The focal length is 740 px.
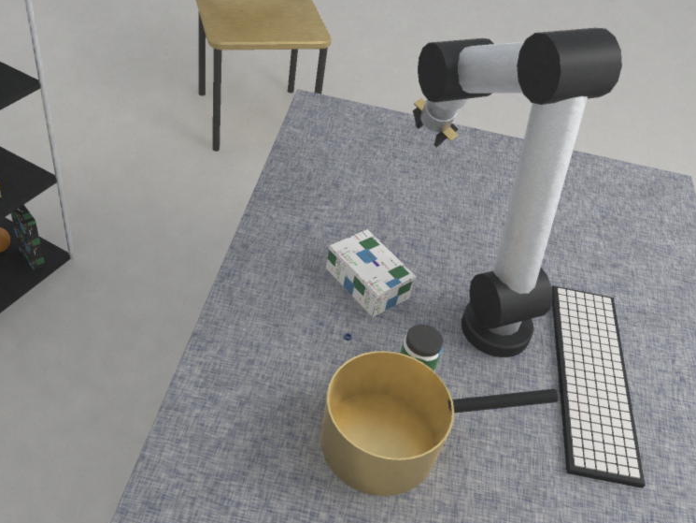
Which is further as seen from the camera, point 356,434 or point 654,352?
point 654,352

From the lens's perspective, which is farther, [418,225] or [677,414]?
[418,225]

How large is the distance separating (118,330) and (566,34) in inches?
62.40

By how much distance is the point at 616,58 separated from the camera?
1.082 m

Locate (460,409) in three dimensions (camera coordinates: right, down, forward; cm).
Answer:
(17.6, 23.2, 116.2)

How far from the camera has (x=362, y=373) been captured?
124.3cm

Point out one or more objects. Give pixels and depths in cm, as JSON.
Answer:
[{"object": "keyboard", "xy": [594, 389], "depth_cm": 134.9}, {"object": "pot", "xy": [395, 420], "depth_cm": 125.8}, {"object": "box", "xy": [370, 272], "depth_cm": 141.4}]

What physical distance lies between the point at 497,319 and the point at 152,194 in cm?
165.7

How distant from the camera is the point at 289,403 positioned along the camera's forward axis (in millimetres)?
1257

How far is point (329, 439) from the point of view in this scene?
1145 mm

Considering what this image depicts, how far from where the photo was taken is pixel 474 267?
1.560 m

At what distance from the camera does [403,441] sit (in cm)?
123.1

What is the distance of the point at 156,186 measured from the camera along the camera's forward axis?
2.659 meters

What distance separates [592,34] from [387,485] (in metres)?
0.740

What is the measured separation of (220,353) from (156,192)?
146.0 cm

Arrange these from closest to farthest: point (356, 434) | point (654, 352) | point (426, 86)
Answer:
point (356, 434)
point (426, 86)
point (654, 352)

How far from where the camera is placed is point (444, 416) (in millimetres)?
1193

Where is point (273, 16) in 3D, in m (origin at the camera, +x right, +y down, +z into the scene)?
(-0.273, -0.895, 2.713)
